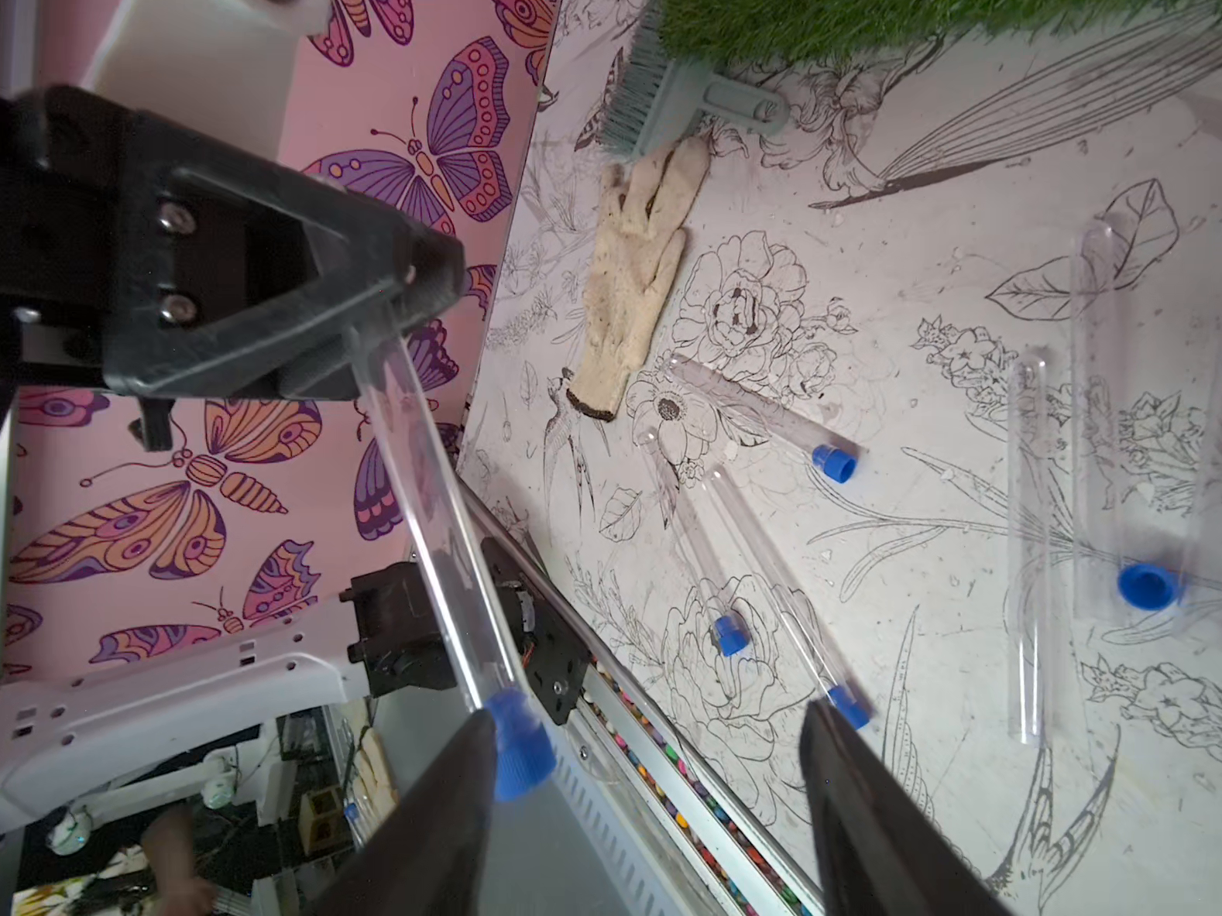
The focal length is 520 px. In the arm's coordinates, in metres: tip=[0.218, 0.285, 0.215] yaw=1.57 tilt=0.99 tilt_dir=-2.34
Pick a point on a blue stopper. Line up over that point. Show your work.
Blue stopper: pixel (526, 753)
Spot straight below the gripper: (995, 617)
Gap right in the image ≈ -0.042 m
Gap up in the image ≈ -0.013 m
Image right, in the arm's axes = (cos(yaw), sin(yaw)) = (cos(1.57), sin(1.57)) = (0.001, 1.000)
Image up, in the arm's axes = (-sin(yaw), cos(yaw)) = (-1.000, 0.001)
Move = gap right × image right + gap up × image up = -0.042 × (0.001, 1.000) + (-0.013) × (-1.000, 0.001) = (0.013, -0.042) m
Goal = tip + move = (0.218, 0.285) + (0.013, -0.042) = (0.231, 0.243) m
Distance to move = √(0.013² + (-0.042)²) = 0.044 m
Already lined up (within 0.02 m)? 0.044 ≥ 0.02, so no
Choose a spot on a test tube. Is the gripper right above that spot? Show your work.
Test tube: pixel (821, 443)
Spot straight below the gripper: (995, 617)
Gap right in the image ≈ -0.079 m
Gap up in the image ≈ 0.081 m
Image right, in the arm's axes = (cos(yaw), sin(yaw)) = (cos(1.57), sin(1.57)) = (0.001, 1.000)
Image up, in the arm's axes = (-sin(yaw), cos(yaw)) = (-1.000, 0.001)
Move = gap right × image right + gap up × image up = -0.079 × (0.001, 1.000) + 0.081 × (-1.000, 0.001) = (-0.081, -0.079) m
Goal = tip + move = (0.218, 0.285) + (-0.081, -0.079) = (0.137, 0.206) m
Distance to move = √((-0.081)² + (-0.079)²) = 0.113 m
Lined up (within 0.02 m)? 0.113 ≥ 0.02, so no
